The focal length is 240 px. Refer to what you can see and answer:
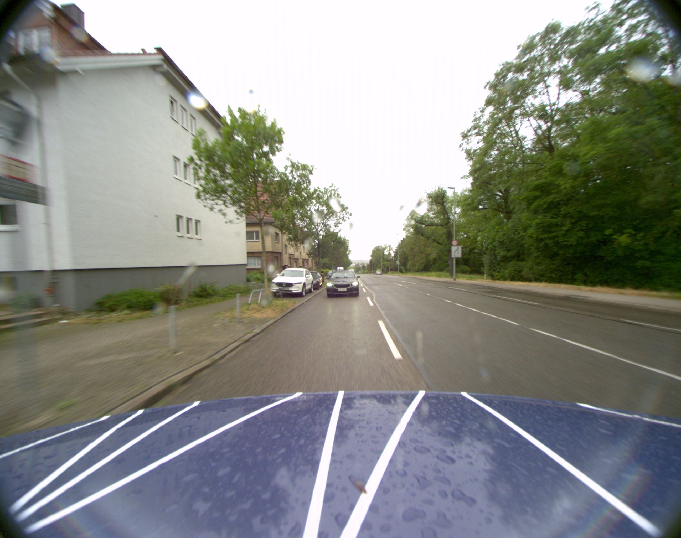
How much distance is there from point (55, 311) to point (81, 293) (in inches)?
29.5

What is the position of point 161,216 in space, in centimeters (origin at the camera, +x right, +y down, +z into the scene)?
(-773, -237, 1025)

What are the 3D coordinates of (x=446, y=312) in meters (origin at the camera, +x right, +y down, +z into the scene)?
(3.77, 1.47, 8.60)

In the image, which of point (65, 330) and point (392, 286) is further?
point (392, 286)

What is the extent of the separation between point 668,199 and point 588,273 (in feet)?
18.5

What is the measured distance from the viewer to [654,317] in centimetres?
781

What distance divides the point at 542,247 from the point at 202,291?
73.9ft

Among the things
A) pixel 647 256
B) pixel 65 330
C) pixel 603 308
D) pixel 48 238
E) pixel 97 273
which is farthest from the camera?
pixel 647 256

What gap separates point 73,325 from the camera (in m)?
6.75

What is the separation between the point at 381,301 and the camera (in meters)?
11.9

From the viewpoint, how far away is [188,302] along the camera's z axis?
10.4 m

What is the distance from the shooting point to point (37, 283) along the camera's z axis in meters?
6.96

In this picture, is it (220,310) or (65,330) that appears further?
(220,310)

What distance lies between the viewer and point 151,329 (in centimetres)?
673

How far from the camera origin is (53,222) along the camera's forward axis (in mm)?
6787

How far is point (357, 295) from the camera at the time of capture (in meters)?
14.8

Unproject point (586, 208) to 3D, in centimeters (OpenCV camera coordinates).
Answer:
(1447, -374, 1413)

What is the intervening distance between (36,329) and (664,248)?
2570cm

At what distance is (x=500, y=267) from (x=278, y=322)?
23908 mm

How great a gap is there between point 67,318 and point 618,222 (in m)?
25.7

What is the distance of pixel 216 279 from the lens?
1445 centimetres

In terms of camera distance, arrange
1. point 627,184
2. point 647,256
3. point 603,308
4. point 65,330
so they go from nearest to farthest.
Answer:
point 65,330
point 603,308
point 647,256
point 627,184

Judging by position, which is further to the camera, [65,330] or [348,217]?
[348,217]
